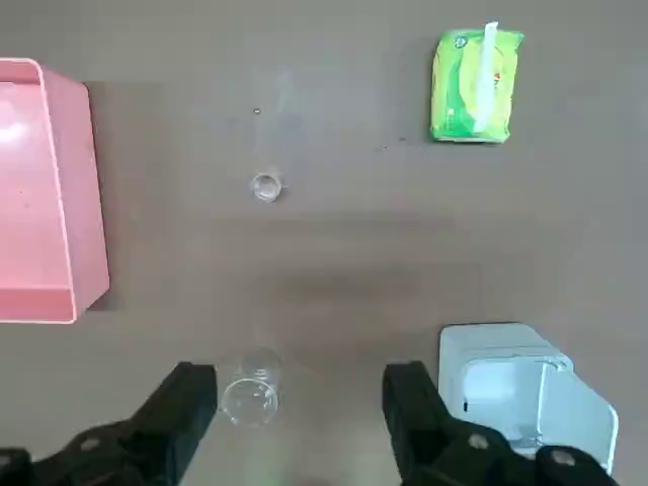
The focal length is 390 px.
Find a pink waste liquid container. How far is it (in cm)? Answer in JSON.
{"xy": [53, 245], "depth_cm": 58.4}
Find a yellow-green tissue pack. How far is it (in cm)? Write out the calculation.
Location: (476, 61)
Opposite edges: (465, 141), (480, 30)
Size in the image = sqrt((480 - 465)**2 + (141 - 30)**2) = 112 px
Real size ~ 12.8 cm
Distance = focal length * real size / size in the image = 390 * 12.8 / 112 = 44.6 cm
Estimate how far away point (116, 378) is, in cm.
64.0
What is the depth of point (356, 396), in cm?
64.8
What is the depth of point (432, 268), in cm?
59.5
